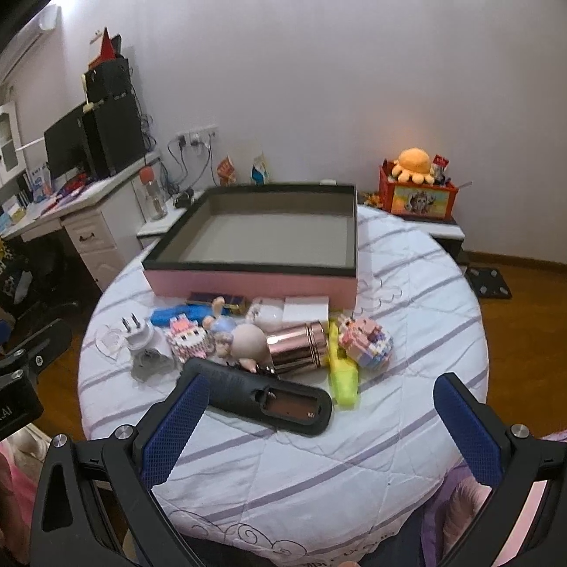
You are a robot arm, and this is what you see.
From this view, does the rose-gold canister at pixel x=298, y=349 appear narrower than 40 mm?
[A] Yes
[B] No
B
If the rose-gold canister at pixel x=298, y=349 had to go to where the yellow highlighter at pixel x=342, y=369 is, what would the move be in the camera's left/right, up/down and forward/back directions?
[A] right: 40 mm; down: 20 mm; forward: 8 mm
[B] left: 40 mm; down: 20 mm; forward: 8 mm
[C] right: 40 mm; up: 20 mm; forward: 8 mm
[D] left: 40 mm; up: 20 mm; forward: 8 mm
A
